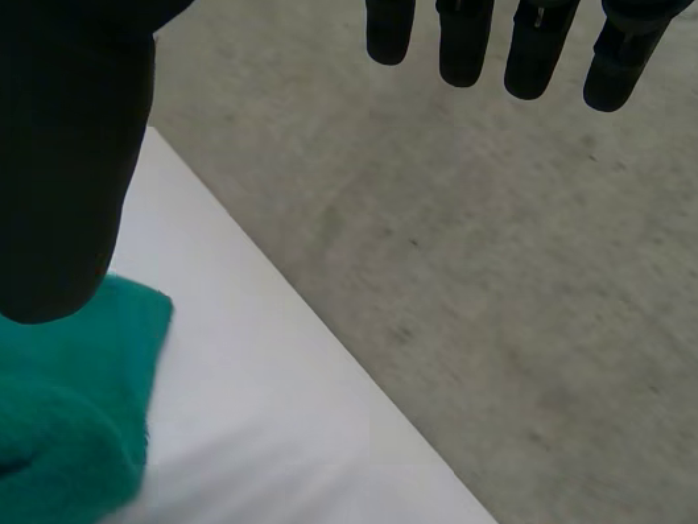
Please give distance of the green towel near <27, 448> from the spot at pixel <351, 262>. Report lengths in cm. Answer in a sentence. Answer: The distance of the green towel near <27, 448> from the spot at pixel <351, 262> is about 49.1 centimetres.
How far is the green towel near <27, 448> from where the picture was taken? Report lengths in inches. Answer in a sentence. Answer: The green towel near <27, 448> is at a depth of 10.5 inches.
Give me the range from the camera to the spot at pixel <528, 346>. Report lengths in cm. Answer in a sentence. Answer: The spot at pixel <528, 346> has a depth from the camera of 62.6 centimetres.
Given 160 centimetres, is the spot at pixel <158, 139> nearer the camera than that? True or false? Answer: true
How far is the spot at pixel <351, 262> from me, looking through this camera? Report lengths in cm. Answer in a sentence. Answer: The camera sees the spot at pixel <351, 262> at a depth of 71.8 centimetres.
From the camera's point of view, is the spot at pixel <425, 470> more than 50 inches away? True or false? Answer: false
